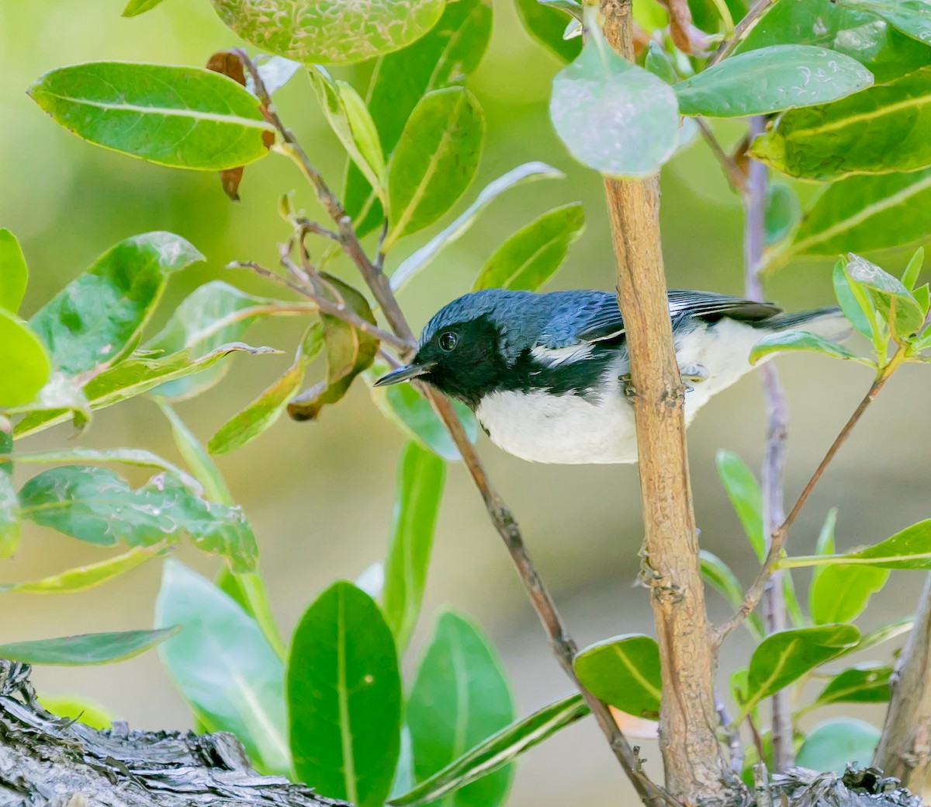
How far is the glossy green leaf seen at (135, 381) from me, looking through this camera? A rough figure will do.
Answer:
29 centimeters
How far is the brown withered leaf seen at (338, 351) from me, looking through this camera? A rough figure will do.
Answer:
33 centimeters
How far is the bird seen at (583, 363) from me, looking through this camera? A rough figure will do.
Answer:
37 centimeters
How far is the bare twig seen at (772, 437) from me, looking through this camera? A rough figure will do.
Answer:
38 centimeters
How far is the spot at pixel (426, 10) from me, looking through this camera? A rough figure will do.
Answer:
27 centimeters
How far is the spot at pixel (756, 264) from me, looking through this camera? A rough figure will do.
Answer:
38 centimeters
